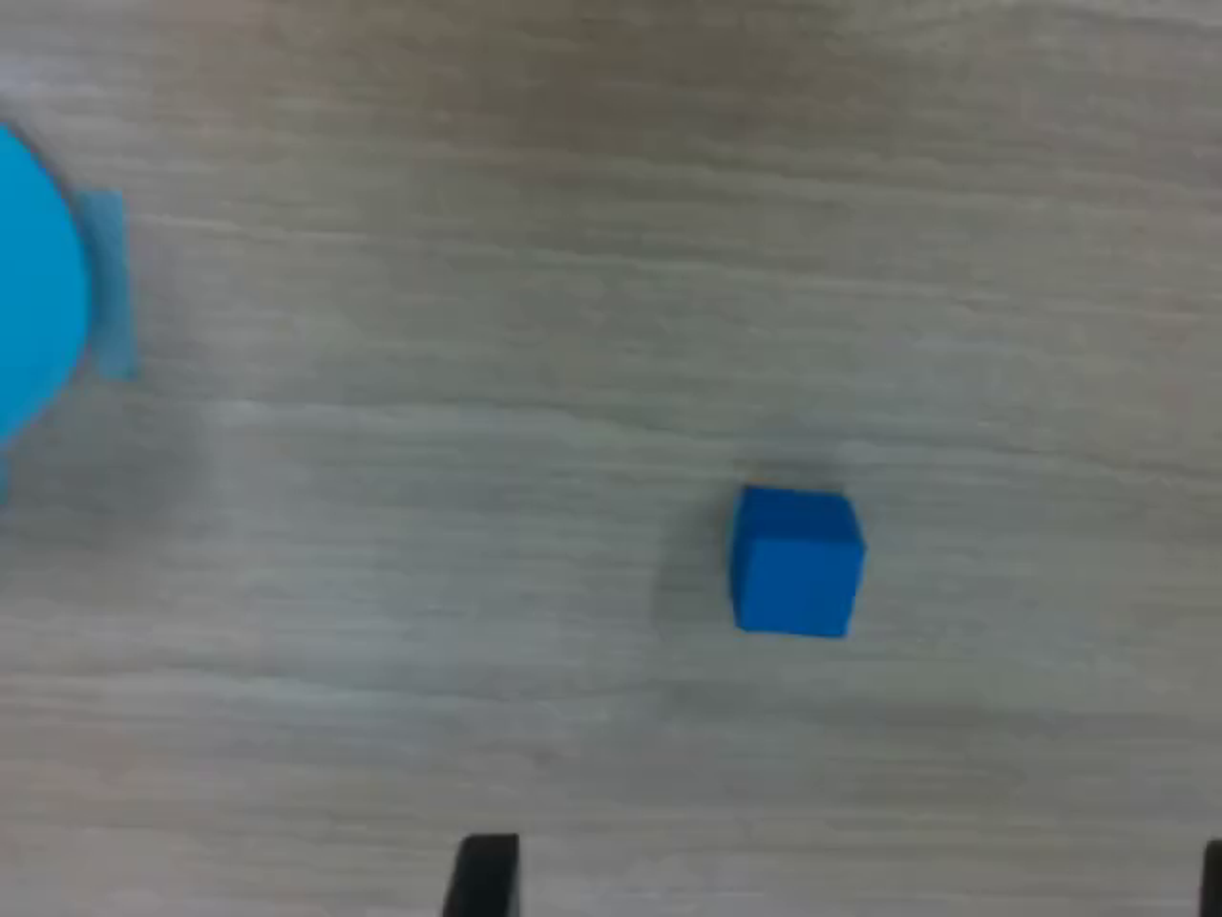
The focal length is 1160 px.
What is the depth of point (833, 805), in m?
0.33
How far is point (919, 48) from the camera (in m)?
0.24
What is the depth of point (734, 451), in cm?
27.7
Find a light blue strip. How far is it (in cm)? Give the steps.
Position in the image: (100, 209)
Endpoints: (99, 192), (116, 377)
Size in pixels = √((116 − 99)² + (377 − 192)²) = 186 px
True size ≈ 4.2 cm
Distance = focal length × true size / size in pixels = 1160 × 4.2 / 186 = 26.2 cm
